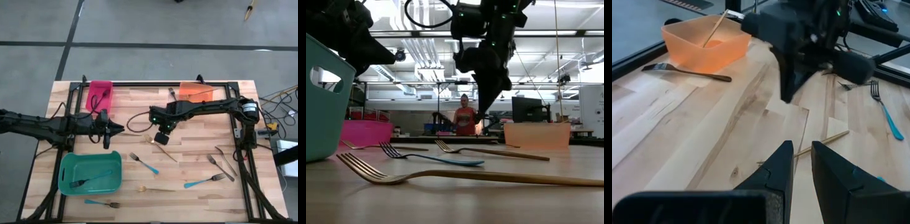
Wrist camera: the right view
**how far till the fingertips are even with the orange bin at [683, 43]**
around 33.2 cm

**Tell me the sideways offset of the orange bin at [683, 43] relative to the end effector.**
21.6 cm left

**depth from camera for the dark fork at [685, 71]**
around 43.4 cm

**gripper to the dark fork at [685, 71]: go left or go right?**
left

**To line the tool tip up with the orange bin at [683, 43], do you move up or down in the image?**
up

